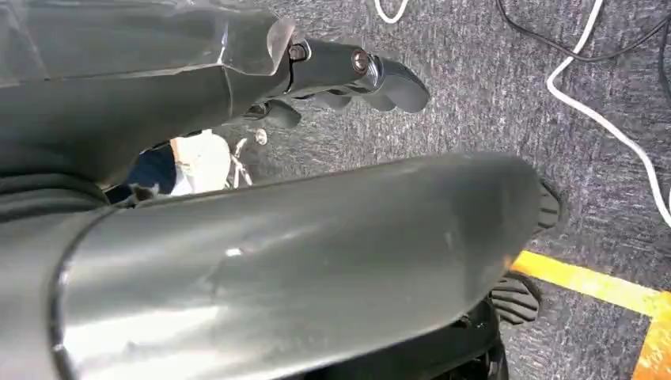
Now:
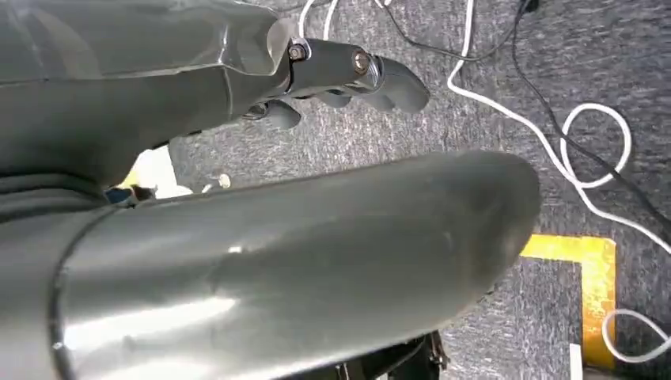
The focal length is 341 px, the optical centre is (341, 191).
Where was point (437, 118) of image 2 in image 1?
[519, 120]
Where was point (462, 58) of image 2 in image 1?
[572, 54]
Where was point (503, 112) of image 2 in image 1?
[607, 130]
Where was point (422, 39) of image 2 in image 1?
[525, 22]
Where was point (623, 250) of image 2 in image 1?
out of view
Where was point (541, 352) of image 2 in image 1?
out of view
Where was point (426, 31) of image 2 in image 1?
[534, 12]
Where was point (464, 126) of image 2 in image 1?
[551, 136]
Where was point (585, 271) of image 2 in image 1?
[652, 328]
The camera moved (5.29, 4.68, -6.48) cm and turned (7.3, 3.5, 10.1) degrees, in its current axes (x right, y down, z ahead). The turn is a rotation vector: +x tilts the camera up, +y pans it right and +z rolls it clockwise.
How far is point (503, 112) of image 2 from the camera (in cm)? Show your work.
Match in image 1: (607, 130)
Lens distortion: small
Without the rotation = (607, 130) rotated by (-7.3, -3.5, -10.1) degrees = (560, 135)
Parallax in x = 560 - 503 = 57 px
Pixels from centre = 560 - 341 = 219 px
Depth = (focal length · move right - pixels from centre · move ahead) / parallax = (341 · 5.29 - 219 · (-6.48)) / 57 = (1803.89 - (-1419.12)) / 57 = 3223.01 / 57 = 56.5 cm
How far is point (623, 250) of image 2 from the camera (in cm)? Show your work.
Match in image 1: out of view, so can't triangulate
Estimated depth ≈ 51.8 cm
